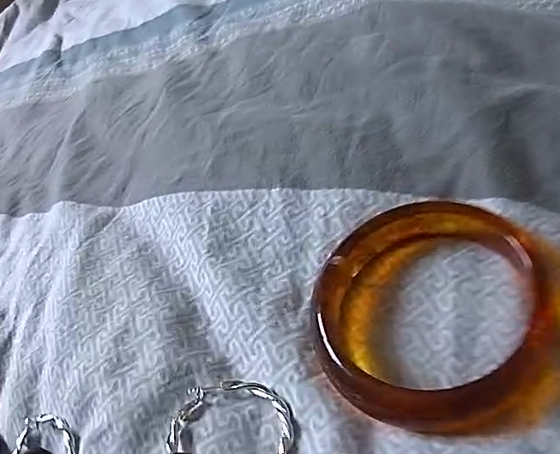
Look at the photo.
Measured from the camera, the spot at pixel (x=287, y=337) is 16.3 centimeters away.
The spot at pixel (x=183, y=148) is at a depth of 26.3 centimeters.
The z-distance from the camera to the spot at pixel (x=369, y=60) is 25.4 centimeters.
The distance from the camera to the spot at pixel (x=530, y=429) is 11.9 centimeters.
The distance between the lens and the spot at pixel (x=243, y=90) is 28.4 centimeters.
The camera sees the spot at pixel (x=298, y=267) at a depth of 18.2 centimeters.
